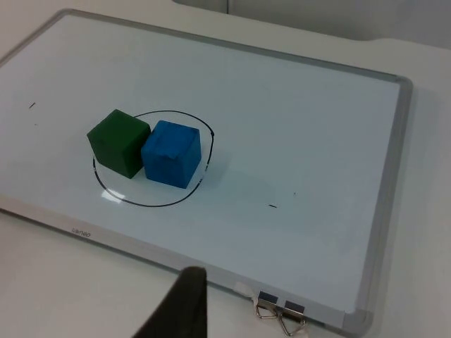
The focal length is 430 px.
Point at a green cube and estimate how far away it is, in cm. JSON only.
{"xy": [118, 137], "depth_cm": 46.7}
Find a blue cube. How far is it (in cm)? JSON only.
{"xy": [171, 155], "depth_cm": 44.6}
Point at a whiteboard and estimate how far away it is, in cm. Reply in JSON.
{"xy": [280, 211], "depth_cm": 46.3}
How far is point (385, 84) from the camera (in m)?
0.605
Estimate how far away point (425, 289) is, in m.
0.409
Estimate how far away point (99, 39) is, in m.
0.687
